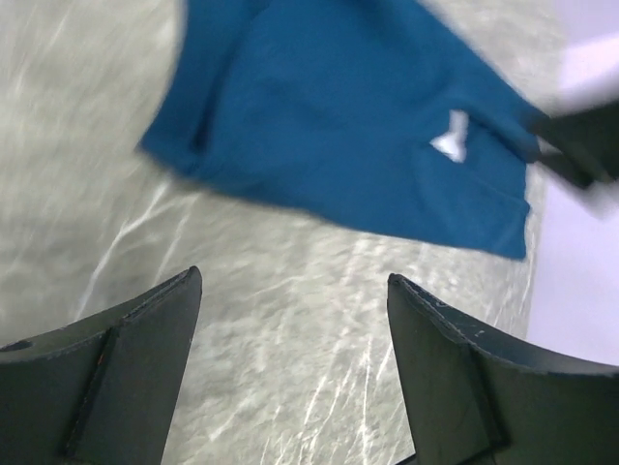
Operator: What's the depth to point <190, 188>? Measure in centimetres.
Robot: I'd say 22.0 centimetres.
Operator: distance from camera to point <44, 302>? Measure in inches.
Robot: Point <44, 302> sits about 6.8 inches away.
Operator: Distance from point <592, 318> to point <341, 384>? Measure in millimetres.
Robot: My estimate is 588 millimetres.
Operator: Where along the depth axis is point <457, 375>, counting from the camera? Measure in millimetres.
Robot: I'd say 78 millimetres.
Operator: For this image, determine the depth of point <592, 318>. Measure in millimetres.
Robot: I'd say 674 millimetres.
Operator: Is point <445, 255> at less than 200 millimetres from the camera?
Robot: no
